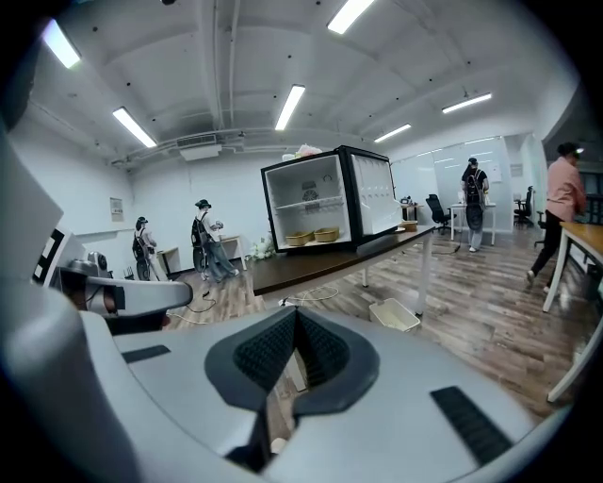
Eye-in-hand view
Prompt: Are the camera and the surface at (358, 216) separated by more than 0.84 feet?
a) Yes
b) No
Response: a) Yes

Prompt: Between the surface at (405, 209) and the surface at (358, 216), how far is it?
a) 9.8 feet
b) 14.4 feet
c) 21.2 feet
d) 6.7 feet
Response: b) 14.4 feet

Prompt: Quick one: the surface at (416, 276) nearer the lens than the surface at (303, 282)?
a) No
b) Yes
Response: a) No

